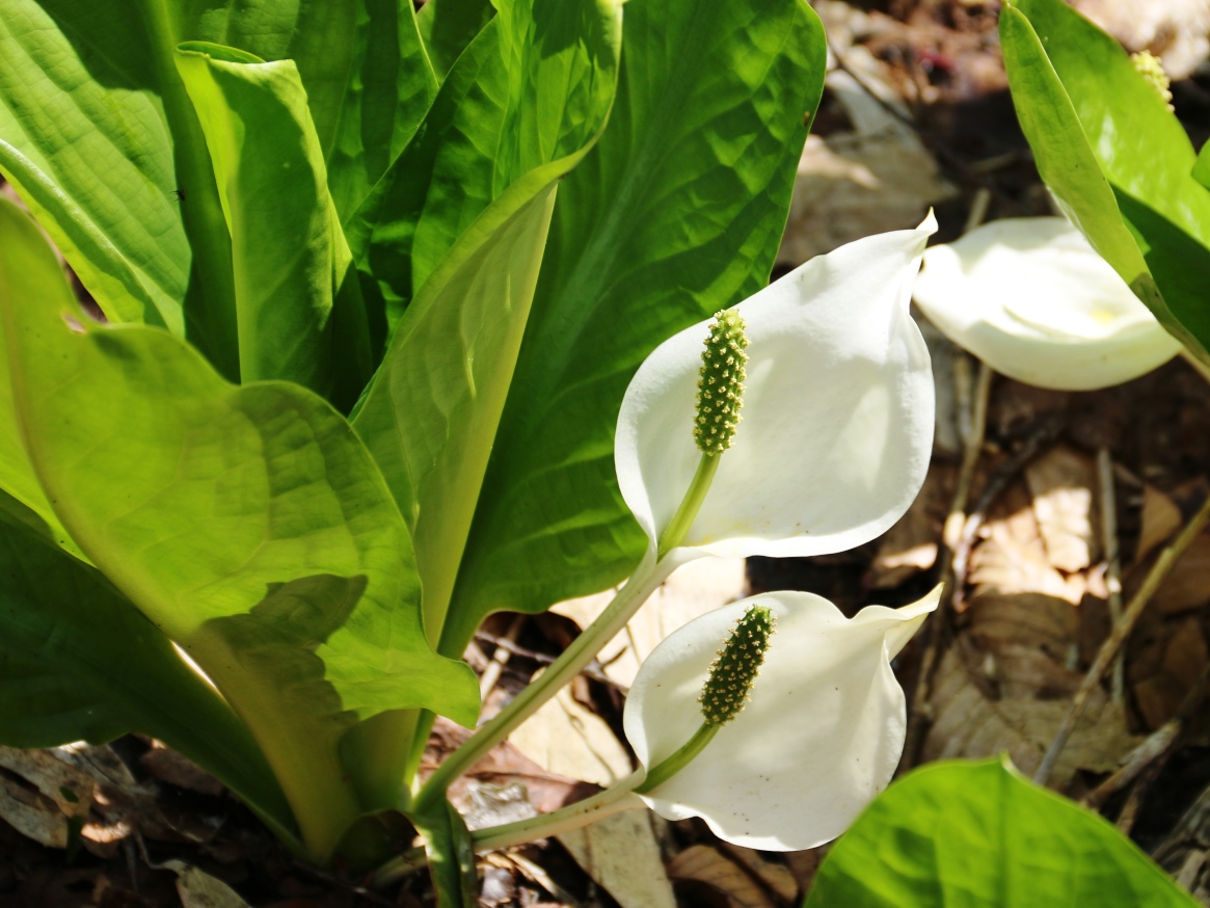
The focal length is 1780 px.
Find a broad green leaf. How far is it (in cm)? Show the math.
Pixel: (278, 223)
Opposite edges: (227, 48), (340, 405)
Size in the image = sqrt((340 - 227)^2 + (405 - 48)^2) = 374 px
Physical size ≈ 9.5 cm
Depth = focal length * physical size / size in the image = 1780 * 9.5 / 374 = 45.2 cm
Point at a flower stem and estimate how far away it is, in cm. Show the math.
Pixel: (577, 645)
Opposite edges: (424, 811), (718, 453)
Size in the image = sqrt((718 - 424)^2 + (811 - 453)^2) = 463 px
Physical size ≈ 12.8 cm
Depth = focal length * physical size / size in the image = 1780 * 12.8 / 463 = 49.2 cm
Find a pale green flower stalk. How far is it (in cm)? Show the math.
Pixel: (790, 452)
Opposite edges: (418, 806), (935, 222)
Size in the image = sqrt((935 - 418)^2 + (806 - 222)^2) = 780 px
Physical size ≈ 20.7 cm
Depth = focal length * physical size / size in the image = 1780 * 20.7 / 780 = 47.2 cm
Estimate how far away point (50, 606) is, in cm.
48.5
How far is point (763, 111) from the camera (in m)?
0.506
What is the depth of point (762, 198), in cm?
51.3
